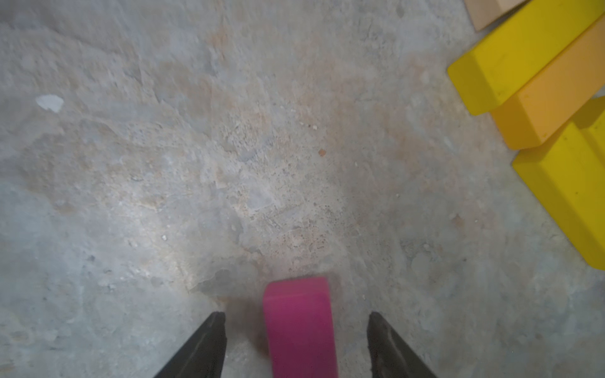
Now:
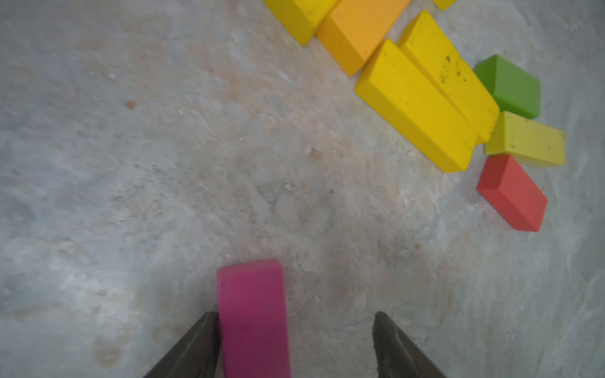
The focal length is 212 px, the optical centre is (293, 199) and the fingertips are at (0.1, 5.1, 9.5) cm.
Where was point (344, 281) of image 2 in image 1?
[456, 349]
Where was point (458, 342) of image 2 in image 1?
out of view
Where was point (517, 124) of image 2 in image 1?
out of view
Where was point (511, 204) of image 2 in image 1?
out of view
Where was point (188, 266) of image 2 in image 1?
[332, 297]
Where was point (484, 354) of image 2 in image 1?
out of view
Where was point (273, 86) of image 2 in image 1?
[435, 150]
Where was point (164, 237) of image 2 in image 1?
[321, 267]
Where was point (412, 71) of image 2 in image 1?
[591, 159]
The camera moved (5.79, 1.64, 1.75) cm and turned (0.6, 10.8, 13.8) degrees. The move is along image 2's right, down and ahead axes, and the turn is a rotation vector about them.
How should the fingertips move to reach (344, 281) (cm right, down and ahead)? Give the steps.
Same point in image 1: (456, 349)
Lens distortion: small
With the camera's turn undone = (456, 349) rotated by (-0.6, -10.8, -13.8) degrees = (427, 300)
Shift in x = 427 − 344 = 83 px
Pixels from centre = 427 − 293 = 134 px
Depth = (focal length × move right − pixels from centre × move ahead) / shift = (212 × 5.79 − 134 × 1.75) / 83 = (1227.48 − 234.5) / 83 = 992.98 / 83 = 12.0 cm
Right of the camera ≈ 2.9 cm
Down from the camera ≈ 4.3 cm
From the fingertips = (right, down, depth) − fingertips = (2.9, 4.3, 12.0) − (0.1, 5.1, 9.5) = (2.8, -0.8, 2.5) cm
Between the fingers? no
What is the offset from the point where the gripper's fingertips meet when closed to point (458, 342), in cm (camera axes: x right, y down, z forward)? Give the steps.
Same point in image 1: out of view, so can't triangulate
Depth by eye ≈ 15.6 cm
Right of the camera ≈ 12.2 cm
Down from the camera ≈ 9.8 cm
From the fingertips = (right, down, depth) − fingertips = (12.2, 9.8, 15.6) − (0.1, 5.1, 9.5) = (12.1, 4.7, 6.1) cm
Between the fingers? no
